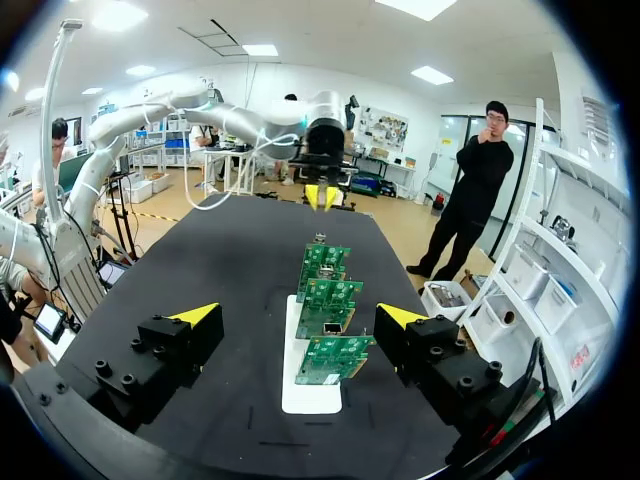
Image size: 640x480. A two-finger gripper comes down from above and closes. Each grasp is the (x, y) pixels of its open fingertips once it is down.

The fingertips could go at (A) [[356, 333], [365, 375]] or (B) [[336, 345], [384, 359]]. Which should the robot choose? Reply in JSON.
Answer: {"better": "A", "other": "finger_hits_object"}

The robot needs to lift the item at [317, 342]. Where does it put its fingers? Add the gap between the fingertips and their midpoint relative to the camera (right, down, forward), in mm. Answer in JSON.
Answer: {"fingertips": [[297, 353], [374, 348]], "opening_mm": 78, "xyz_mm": [30, 113, 177]}

